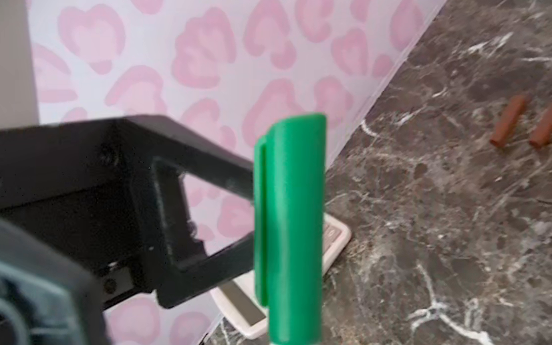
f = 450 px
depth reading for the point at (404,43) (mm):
645
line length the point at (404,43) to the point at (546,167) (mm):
348
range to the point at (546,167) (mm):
337
